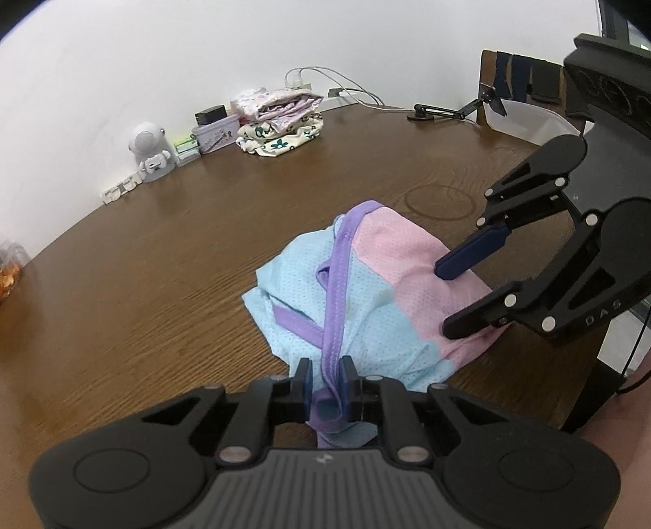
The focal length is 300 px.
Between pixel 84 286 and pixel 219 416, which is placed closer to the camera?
pixel 219 416

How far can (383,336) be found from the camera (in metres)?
0.165

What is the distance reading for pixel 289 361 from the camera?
17.1 centimetres

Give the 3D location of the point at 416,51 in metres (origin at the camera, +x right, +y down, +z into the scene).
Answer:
(0.293, -0.766, 0.732)

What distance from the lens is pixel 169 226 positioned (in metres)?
0.361

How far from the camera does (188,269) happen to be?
0.282m

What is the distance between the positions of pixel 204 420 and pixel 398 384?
6.1 centimetres

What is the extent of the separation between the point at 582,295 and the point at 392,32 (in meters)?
0.943

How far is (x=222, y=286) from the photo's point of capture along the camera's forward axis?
0.254 metres

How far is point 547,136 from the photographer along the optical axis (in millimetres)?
494

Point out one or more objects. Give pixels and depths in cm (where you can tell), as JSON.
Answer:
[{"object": "white figurine", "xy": [148, 150], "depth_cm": 50.0}, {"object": "mesh garment", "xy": [358, 301]}, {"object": "chair", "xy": [521, 89], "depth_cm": 57.6}, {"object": "brown table", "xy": [183, 252], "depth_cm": 30.6}]

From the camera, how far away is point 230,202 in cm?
36.9

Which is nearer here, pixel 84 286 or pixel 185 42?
pixel 84 286

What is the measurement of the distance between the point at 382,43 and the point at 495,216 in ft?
2.688

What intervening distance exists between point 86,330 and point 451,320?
1.080 ft

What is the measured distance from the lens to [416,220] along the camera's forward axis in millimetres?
275

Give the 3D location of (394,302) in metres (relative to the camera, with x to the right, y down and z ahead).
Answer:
(0.042, 0.007, 0.184)

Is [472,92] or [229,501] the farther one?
[472,92]
